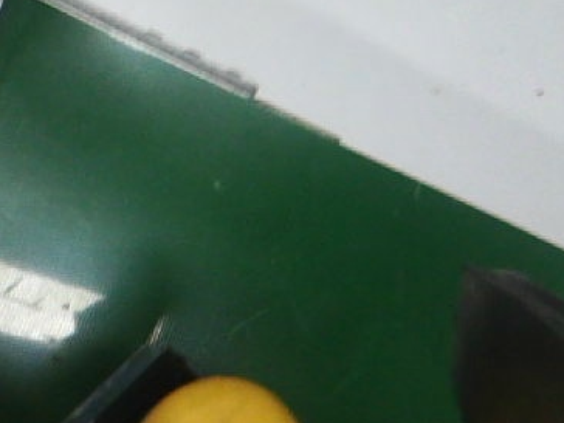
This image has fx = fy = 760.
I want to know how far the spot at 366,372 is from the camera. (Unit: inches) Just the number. 9.5
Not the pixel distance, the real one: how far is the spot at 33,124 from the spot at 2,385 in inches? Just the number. 2.7
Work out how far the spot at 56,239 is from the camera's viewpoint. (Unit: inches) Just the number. 8.1
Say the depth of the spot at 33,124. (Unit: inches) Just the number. 8.1
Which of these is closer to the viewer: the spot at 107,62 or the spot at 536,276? spot at 107,62
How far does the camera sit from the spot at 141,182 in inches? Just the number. 8.5
